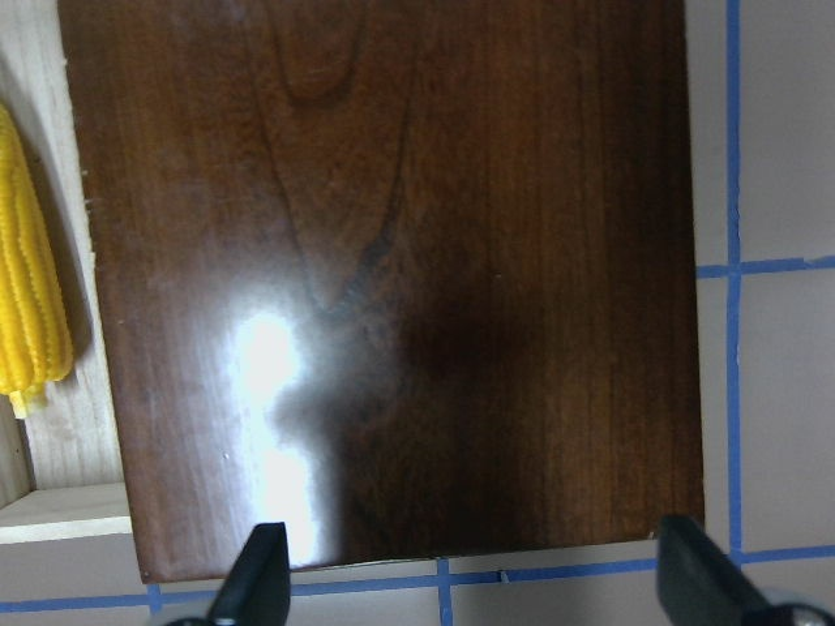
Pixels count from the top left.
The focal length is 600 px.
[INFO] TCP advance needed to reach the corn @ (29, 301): 16.4 centimeters.
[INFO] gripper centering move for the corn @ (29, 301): Left by 22.1 centimeters; up by 4.6 centimeters.
